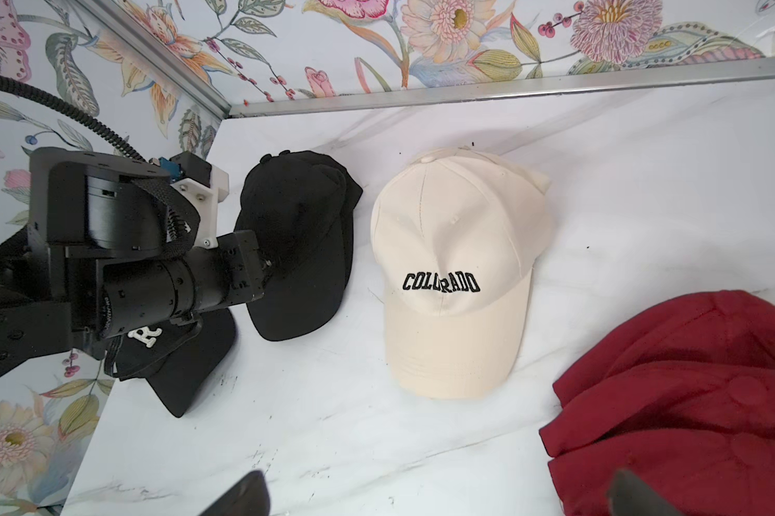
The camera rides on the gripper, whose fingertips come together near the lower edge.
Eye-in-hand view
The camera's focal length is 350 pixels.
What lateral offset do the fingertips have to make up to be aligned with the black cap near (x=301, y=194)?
0.184 m left
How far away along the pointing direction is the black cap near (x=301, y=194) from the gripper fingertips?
0.407 m
